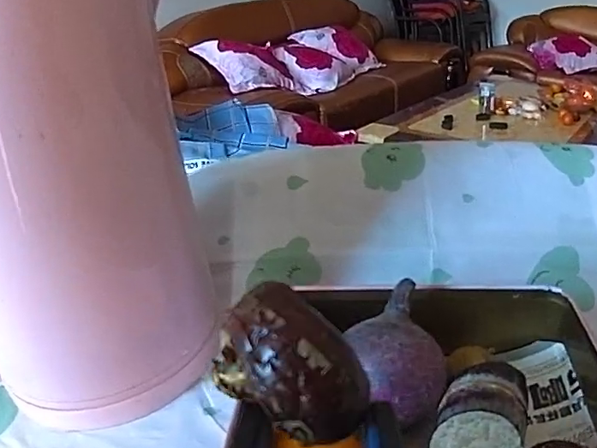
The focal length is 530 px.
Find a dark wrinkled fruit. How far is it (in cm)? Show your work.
Location: (283, 359)
Edge pixels: (226, 318), (365, 413)
Size in the image = √((365 - 226)² + (413 - 318)²) = 168 px
Real size ≈ 3.5 cm
Depth = focal length · real size / size in the image = 530 · 3.5 / 168 = 11.0 cm
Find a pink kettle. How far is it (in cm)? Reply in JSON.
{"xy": [16, 50], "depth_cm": 15.7}
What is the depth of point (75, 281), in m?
0.21
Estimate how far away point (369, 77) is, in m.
2.71
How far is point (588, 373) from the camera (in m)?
0.20
